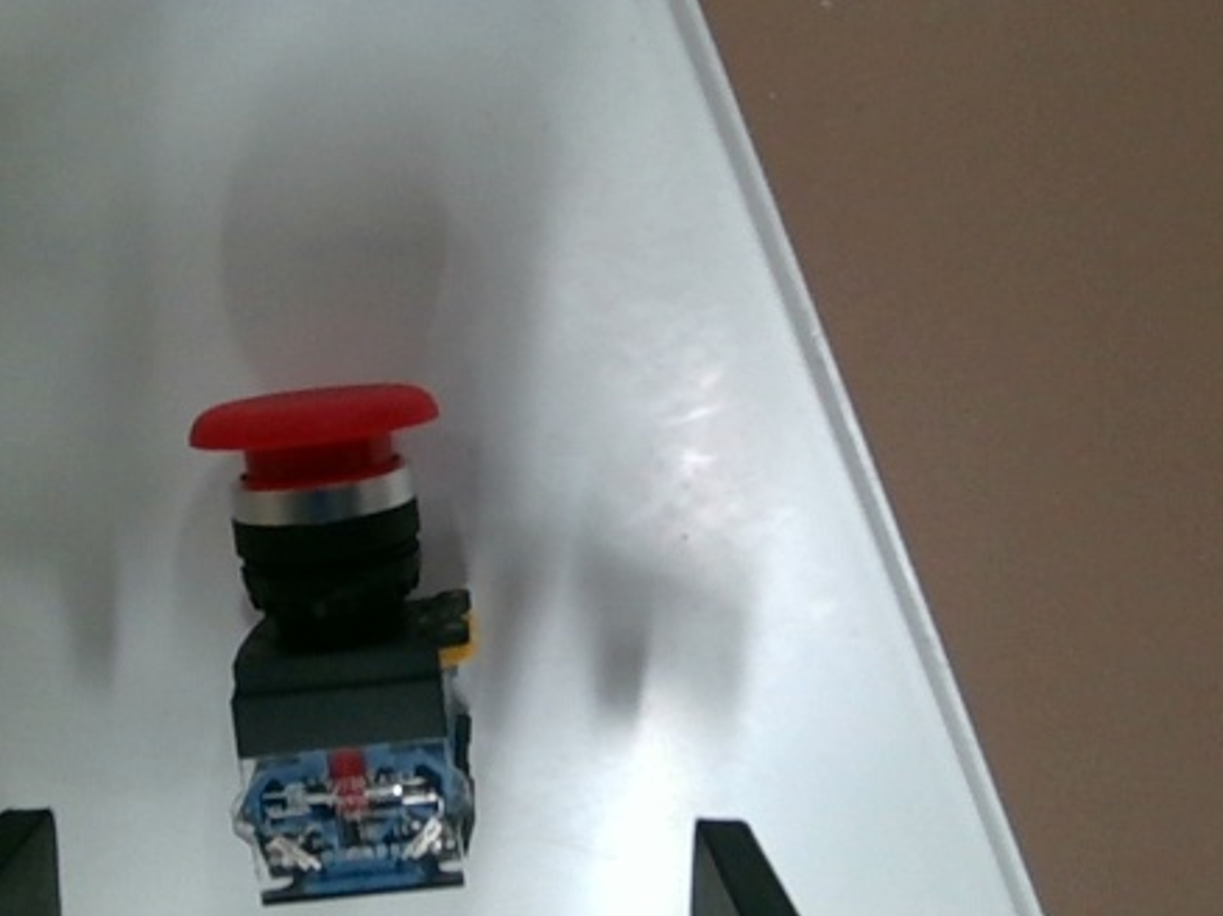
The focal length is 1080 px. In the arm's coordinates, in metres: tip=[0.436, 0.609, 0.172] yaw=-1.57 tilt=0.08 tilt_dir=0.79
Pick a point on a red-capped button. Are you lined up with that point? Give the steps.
Red-capped button: at (336, 629)
Spot straight below the gripper: (391, 820)
Error right in the picture ≈ -0.009 m
Error up in the picture ≈ 0.030 m
Picture right, in the arm's axes = (cos(yaw), sin(yaw)) = (cos(-1.57), sin(-1.57)) = (0.001, -1.000)
Picture up, in the arm's axes = (-sin(yaw), cos(yaw)) = (1.000, 0.001)
Move = error right × picture right + error up × picture up = -0.009 × (0.001, -1.000) + 0.030 × (1.000, 0.001) = (0.030, 0.009) m
Target = tip + move = (0.436, 0.609) + (0.030, 0.009) = (0.466, 0.618) m
Distance to move = √(0.030² + 0.009²) = 0.031 m
Lined up (within 0.02 m)? 0.031 ≥ 0.02, so no
